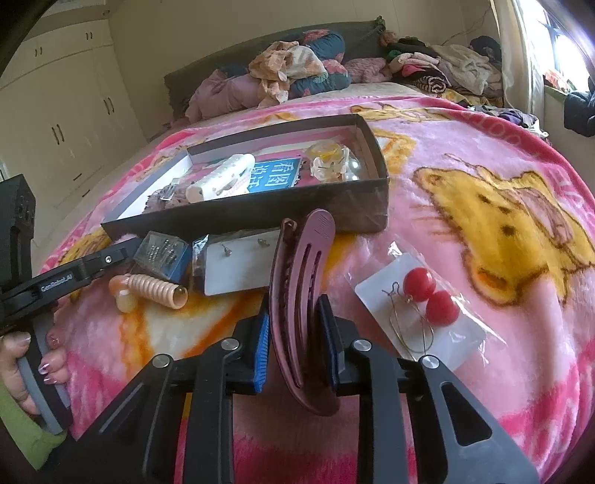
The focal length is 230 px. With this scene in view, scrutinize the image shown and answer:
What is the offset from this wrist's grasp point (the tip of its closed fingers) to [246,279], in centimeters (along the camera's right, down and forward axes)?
(-3.2, -1.5, 1.0)

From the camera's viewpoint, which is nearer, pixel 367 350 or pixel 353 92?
pixel 367 350

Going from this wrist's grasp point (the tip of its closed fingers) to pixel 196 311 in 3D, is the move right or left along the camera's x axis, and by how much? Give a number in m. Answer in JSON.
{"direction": "left", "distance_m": 0.068}

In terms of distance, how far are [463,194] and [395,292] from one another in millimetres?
122

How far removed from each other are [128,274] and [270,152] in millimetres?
251

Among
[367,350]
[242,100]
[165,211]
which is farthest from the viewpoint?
[242,100]

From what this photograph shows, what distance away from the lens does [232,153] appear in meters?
0.35

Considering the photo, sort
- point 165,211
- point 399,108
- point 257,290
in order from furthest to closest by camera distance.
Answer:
point 399,108 → point 165,211 → point 257,290

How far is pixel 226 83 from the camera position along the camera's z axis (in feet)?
3.58

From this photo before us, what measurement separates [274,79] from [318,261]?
119.6 centimetres

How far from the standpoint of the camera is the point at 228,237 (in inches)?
6.08

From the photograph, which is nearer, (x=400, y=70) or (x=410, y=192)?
(x=410, y=192)

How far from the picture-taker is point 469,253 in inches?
4.50

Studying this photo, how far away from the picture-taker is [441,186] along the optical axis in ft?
0.55

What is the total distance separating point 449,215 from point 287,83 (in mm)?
1160

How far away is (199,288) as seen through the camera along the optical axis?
152 millimetres

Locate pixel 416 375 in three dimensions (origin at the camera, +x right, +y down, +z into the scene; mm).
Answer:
(43, 47, 63)

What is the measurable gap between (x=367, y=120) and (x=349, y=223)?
0.33 meters

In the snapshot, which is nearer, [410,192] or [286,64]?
[410,192]

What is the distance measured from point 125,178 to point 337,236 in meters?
0.68

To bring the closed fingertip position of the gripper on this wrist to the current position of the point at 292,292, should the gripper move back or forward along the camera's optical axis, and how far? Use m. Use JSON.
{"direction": "back", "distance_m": 0.028}

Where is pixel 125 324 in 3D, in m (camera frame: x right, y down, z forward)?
(-0.138, 0.065, 0.138)

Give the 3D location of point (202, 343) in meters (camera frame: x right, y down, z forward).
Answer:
(-0.056, 0.059, 0.120)

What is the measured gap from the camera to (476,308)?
9.1cm

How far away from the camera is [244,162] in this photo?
20.8 cm

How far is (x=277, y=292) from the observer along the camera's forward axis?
0.334ft

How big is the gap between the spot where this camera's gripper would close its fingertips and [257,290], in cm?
2.9
